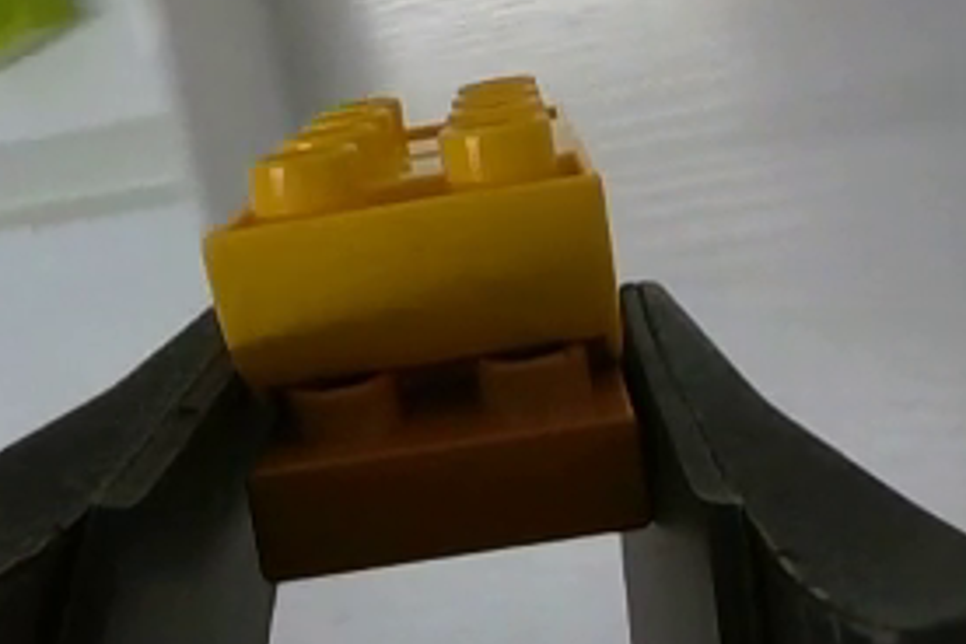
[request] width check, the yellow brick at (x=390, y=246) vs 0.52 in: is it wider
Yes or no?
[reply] Yes.
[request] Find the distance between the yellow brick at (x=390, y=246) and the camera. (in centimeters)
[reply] 11.0
